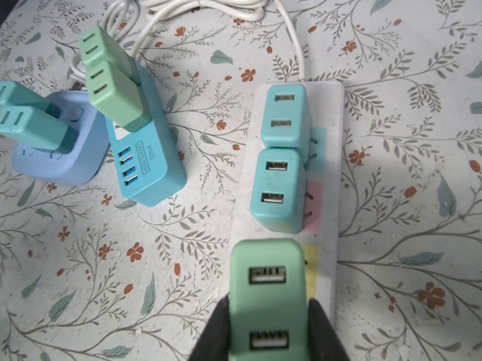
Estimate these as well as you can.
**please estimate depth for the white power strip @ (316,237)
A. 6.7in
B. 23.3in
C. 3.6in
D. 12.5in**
A

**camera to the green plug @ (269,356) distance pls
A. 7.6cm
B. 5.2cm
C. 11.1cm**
A

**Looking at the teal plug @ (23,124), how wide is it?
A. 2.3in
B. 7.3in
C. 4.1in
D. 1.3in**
D

